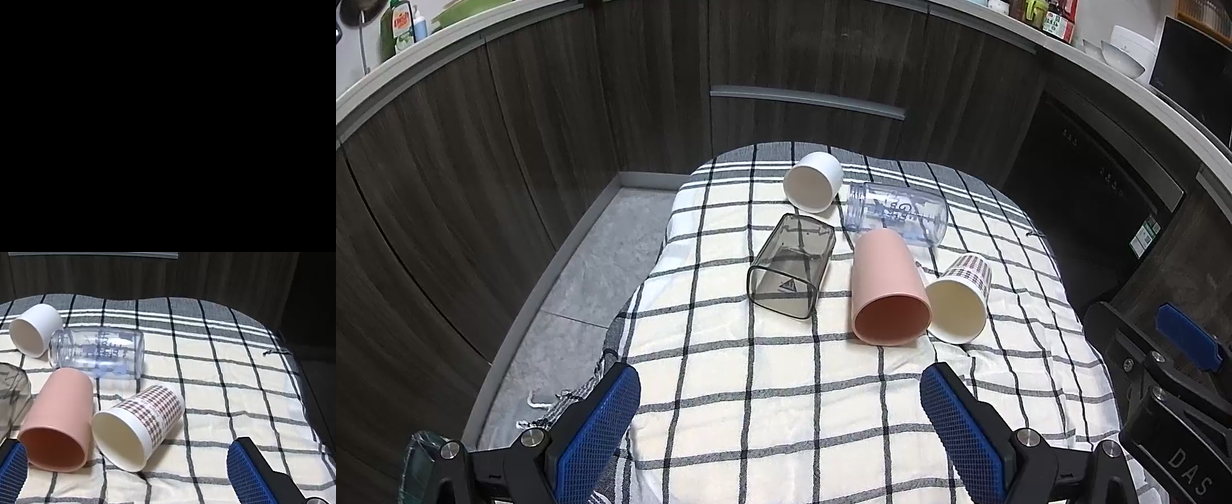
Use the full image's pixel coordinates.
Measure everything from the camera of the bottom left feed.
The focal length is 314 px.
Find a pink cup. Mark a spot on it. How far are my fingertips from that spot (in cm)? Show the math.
Where the fingertips would meet: pixel (129, 446), depth ≈ 12.9 cm
Pink cup: pixel (57, 417), depth ≈ 29.5 cm
Ahead = object depth - fingertip depth = 29.5 - 12.9 = 16.6 cm
Right of the fingertips ≈ -6.8 cm
Down from the fingertips ≈ 2.0 cm
Distance = √(ahead² + right² + down²) = √(16.6² + (-6.8)² + 2.0²) = 18.0 cm
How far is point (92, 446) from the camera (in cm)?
34.4
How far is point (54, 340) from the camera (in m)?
0.410
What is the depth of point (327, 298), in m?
0.724
